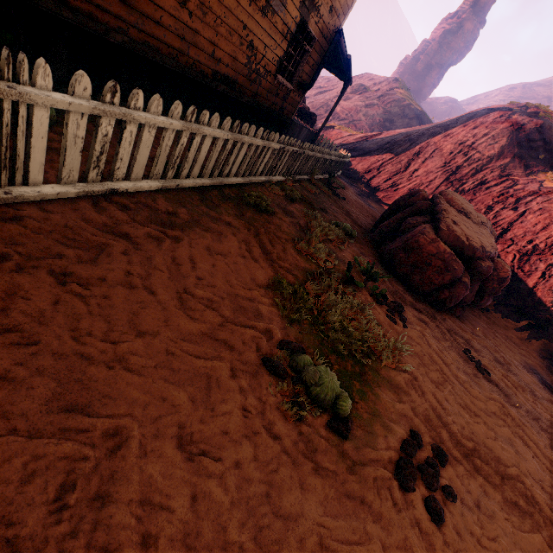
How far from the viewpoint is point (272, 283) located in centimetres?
304

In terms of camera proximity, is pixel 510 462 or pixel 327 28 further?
pixel 327 28

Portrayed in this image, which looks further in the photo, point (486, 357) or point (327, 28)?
point (327, 28)

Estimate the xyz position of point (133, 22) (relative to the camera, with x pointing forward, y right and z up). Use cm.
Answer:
(436, -226, 400)

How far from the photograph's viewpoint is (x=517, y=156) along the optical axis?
1284cm

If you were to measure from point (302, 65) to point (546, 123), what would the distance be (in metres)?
13.5

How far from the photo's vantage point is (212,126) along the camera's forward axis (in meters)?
3.51

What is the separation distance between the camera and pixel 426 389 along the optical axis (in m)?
3.18

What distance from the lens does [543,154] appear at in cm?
1322

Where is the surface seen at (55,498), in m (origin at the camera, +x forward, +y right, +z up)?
(1.12, -0.89, -0.90)

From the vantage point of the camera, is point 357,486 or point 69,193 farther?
point 69,193

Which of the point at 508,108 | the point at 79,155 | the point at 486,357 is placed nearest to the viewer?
the point at 79,155

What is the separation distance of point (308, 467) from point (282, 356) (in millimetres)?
801

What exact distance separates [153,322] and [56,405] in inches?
28.4

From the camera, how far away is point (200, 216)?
3402 millimetres

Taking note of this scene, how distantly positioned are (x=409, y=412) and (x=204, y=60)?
729 centimetres

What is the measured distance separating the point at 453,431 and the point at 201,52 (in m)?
7.66

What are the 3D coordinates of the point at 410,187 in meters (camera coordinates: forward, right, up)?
(13.57, 6.59, 4.35)

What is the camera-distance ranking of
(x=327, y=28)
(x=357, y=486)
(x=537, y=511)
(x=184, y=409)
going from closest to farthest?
(x=184, y=409) < (x=357, y=486) < (x=537, y=511) < (x=327, y=28)

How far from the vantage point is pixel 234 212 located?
407 cm

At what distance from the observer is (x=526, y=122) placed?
44.8 ft

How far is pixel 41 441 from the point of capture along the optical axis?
1199 mm

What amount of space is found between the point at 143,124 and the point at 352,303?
3.08 m
